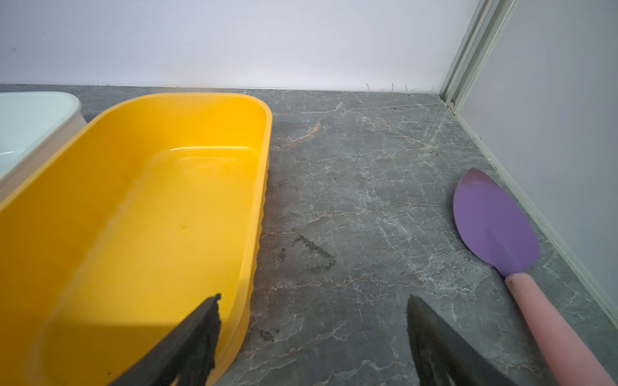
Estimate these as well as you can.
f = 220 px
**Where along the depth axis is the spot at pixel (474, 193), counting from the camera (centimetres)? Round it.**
22 centimetres

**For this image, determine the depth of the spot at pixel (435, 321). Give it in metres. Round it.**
0.08 metres

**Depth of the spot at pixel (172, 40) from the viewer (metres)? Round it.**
0.37 metres

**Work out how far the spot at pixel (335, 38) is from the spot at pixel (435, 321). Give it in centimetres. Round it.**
41 centimetres

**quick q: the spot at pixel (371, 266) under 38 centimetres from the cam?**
Yes

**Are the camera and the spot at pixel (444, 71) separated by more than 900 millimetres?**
No

